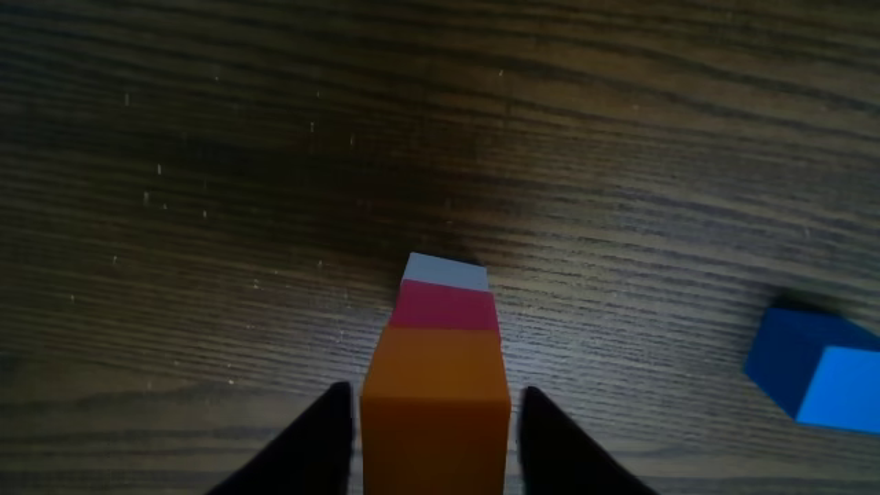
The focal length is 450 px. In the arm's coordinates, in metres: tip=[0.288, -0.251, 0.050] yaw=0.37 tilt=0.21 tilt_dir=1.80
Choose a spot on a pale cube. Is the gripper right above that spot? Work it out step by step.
Pale cube: pixel (446, 270)
Going straight down, the gripper lands at: (431, 413)
Error right in the image ≈ 0.002 m
Error up in the image ≈ 0.017 m
Image right, in the arm's axes = (cos(yaw), sin(yaw)) = (cos(0.37), sin(0.37)) = (0.932, 0.362)
Image up, in the arm's axes = (-sin(yaw), cos(yaw)) = (-0.362, 0.932)
Move = error right * image right + error up * image up = 0.002 * (0.932, 0.362) + 0.017 * (-0.362, 0.932) = (-0.004, 0.017) m
Target = tip + move = (0.288, -0.251) + (-0.004, 0.017) = (0.284, -0.234) m
Length of the move = sqrt((-0.004)^2 + 0.017^2) = 0.017 m
Lined up (within 0.02 m)? 0.017 < 0.02, so yes
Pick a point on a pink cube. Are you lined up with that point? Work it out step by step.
Pink cube: pixel (443, 305)
Going straight down, the gripper lands at: (431, 413)
Error right in the image ≈ 0.002 m
Error up in the image ≈ 0.016 m
Image right, in the arm's axes = (cos(yaw), sin(yaw)) = (cos(0.37), sin(0.37)) = (0.932, 0.362)
Image up, in the arm's axes = (-sin(yaw), cos(yaw)) = (-0.362, 0.932)
Move = error right * image right + error up * image up = 0.002 * (0.932, 0.362) + 0.016 * (-0.362, 0.932) = (-0.004, 0.016) m
Target = tip + move = (0.288, -0.251) + (-0.004, 0.016) = (0.284, -0.235) m
Length of the move = sqrt((-0.004)^2 + 0.016^2) = 0.016 m
Lined up (within 0.02 m)? 0.016 < 0.02, so yes
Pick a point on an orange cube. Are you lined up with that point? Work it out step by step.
Orange cube: pixel (433, 399)
Going straight down, the gripper lands at: (431, 413)
Error right in the image ≈ 0.000 m
Error up in the image ≈ 0.015 m
Image right, in the arm's axes = (cos(yaw), sin(yaw)) = (cos(0.37), sin(0.37)) = (0.932, 0.362)
Image up, in the arm's axes = (-sin(yaw), cos(yaw)) = (-0.362, 0.932)
Move = error right * image right + error up * image up = 0.000 * (0.932, 0.362) + 0.015 * (-0.362, 0.932) = (-0.005, 0.014) m
Target = tip + move = (0.288, -0.251) + (-0.005, 0.014) = (0.283, -0.237) m
Length of the move = sqrt((-0.005)^2 + 0.014^2) = 0.015 m
Lined up (within 0.02 m)? 0.015 < 0.02, so yes
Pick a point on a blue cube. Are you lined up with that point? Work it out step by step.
Blue cube: pixel (818, 371)
Going straight down, the gripper lands at: (431, 413)
Error right in the image ≈ 0.109 m
Error up in the image ≈ -0.008 m, ignoring height (the point only appears above the landing spot because of the viewpoint)
Image right, in the arm's axes = (cos(yaw), sin(yaw)) = (cos(0.37), sin(0.37)) = (0.932, 0.362)
Image up, in the arm's axes = (-sin(yaw), cos(yaw)) = (-0.362, 0.932)
Move = error right * image right + error up * image up = 0.109 * (0.932, 0.362) + (-0.008) * (-0.362, 0.932) = (0.104, 0.032) m
Target = tip + move = (0.288, -0.251) + (0.104, 0.032) = (0.392, -0.219) m
Length of the move = sqrt(0.104^2 + 0.032^2) = 0.109 m
Lined up (within 0.02 m)? 0.109 >= 0.02, so no
